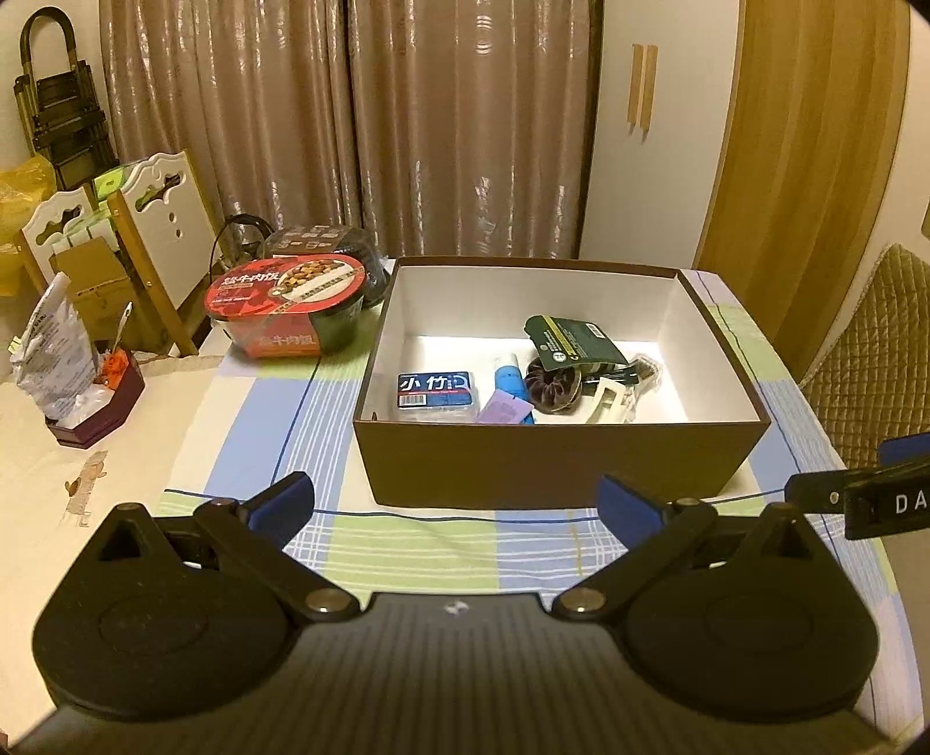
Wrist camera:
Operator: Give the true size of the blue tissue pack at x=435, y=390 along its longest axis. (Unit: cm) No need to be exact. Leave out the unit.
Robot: 8
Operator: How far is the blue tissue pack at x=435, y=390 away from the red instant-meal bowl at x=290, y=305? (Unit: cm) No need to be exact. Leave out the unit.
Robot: 18
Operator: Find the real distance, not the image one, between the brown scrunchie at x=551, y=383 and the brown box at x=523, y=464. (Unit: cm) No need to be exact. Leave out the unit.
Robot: 15
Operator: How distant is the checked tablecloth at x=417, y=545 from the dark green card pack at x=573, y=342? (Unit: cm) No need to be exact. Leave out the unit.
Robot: 27
